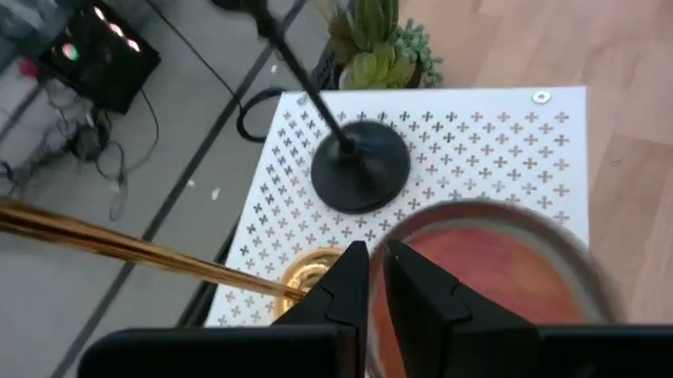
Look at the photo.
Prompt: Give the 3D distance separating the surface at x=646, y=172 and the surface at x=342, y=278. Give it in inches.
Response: 13.8 in

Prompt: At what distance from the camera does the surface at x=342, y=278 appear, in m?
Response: 0.077 m

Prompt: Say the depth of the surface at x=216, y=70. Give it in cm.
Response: 196.5 cm

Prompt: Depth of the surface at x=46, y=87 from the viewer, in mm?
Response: 2208 mm

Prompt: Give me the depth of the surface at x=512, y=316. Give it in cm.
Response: 6.1 cm

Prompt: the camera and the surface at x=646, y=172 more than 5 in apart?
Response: yes

